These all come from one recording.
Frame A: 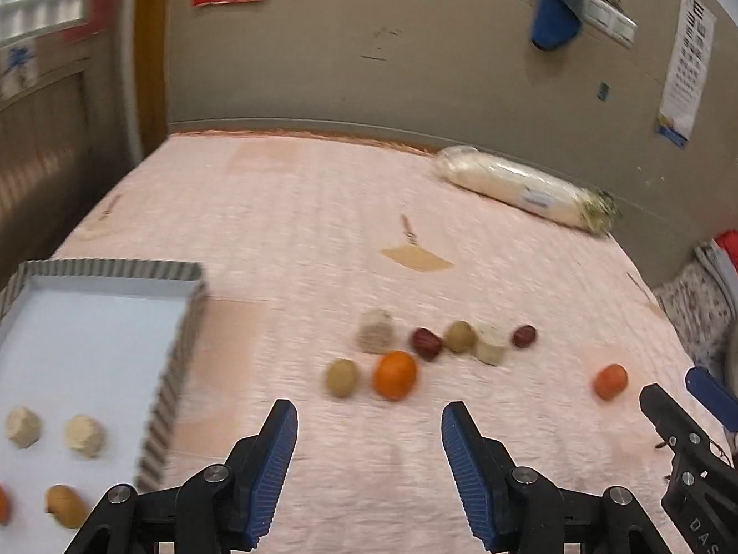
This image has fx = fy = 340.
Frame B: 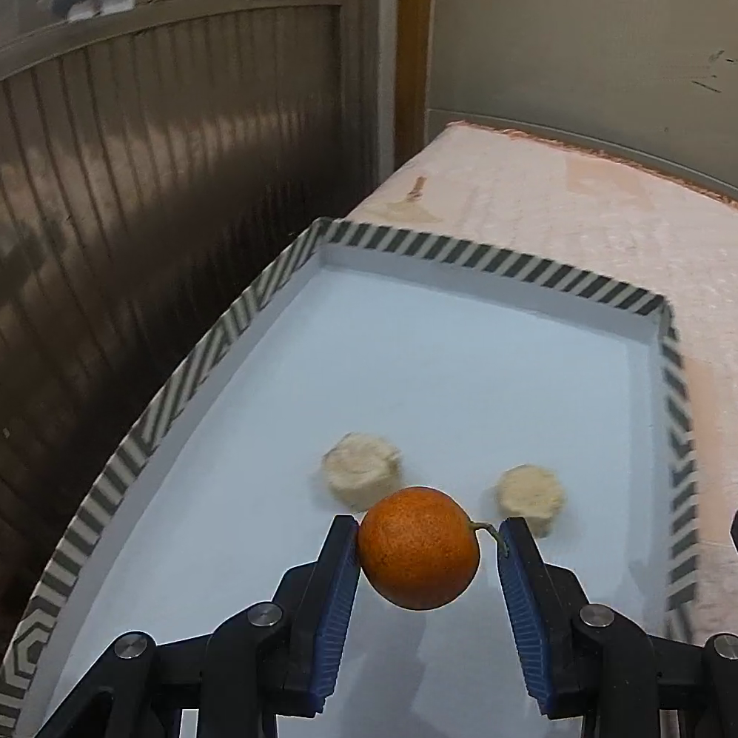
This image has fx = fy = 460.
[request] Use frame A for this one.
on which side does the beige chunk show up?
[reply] Left.
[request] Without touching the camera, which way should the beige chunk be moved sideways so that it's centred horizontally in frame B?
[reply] Left.
